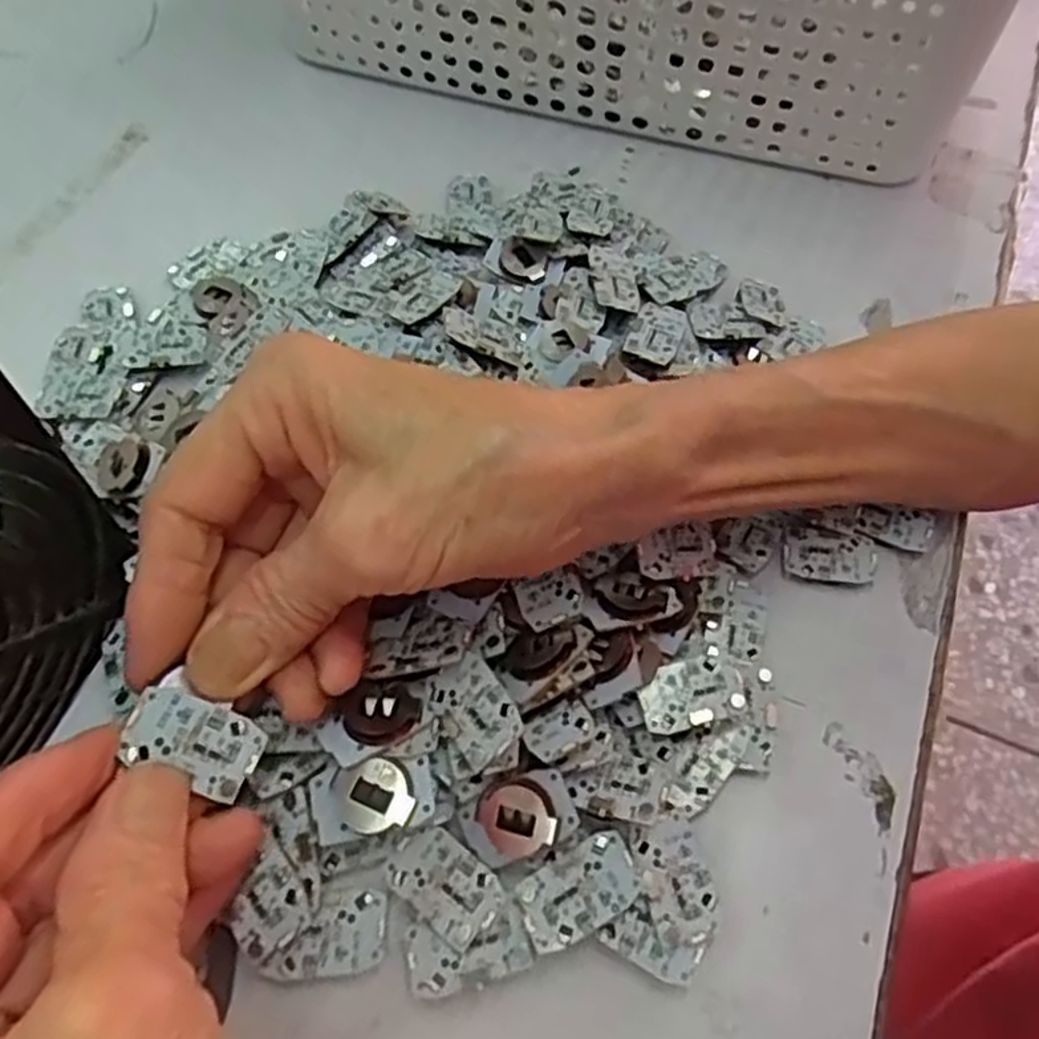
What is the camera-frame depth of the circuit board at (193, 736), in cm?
19.3
